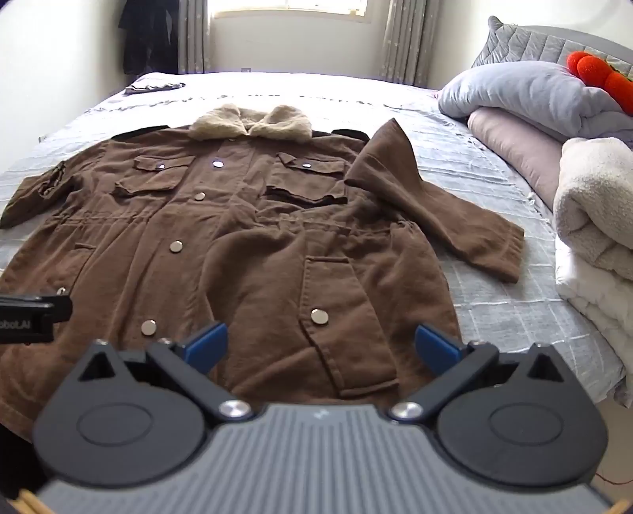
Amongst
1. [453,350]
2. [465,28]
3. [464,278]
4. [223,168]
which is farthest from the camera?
[465,28]

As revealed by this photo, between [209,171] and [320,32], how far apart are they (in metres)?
2.327

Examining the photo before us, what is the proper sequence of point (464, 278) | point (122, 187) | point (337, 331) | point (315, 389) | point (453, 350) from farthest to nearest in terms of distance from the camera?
point (122, 187) > point (464, 278) > point (337, 331) > point (315, 389) > point (453, 350)

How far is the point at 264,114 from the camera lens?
629 mm

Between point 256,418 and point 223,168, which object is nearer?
point 256,418

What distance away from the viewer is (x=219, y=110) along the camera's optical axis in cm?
57.0

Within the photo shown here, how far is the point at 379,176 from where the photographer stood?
37.4cm

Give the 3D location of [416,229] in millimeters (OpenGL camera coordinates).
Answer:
(109, 30, -319)

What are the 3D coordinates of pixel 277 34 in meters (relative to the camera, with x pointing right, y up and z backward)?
(-0.359, 1.859, -1.946)

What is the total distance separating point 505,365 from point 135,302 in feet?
0.916

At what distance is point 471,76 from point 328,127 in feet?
1.977

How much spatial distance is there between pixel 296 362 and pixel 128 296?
0.554 feet

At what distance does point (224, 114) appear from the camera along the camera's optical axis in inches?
22.21

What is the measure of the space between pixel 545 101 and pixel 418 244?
1.923 ft

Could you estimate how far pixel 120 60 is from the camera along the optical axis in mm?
1549

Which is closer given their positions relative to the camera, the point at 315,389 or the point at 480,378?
the point at 480,378

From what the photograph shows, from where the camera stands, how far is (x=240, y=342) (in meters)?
0.216

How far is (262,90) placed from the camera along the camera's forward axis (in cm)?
96.4

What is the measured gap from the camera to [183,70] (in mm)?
1903

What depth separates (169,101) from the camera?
857 mm

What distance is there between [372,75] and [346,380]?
8.737 feet

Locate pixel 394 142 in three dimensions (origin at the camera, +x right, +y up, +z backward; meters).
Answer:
(0.122, 0.185, -0.447)

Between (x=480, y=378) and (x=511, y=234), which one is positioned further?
(x=511, y=234)
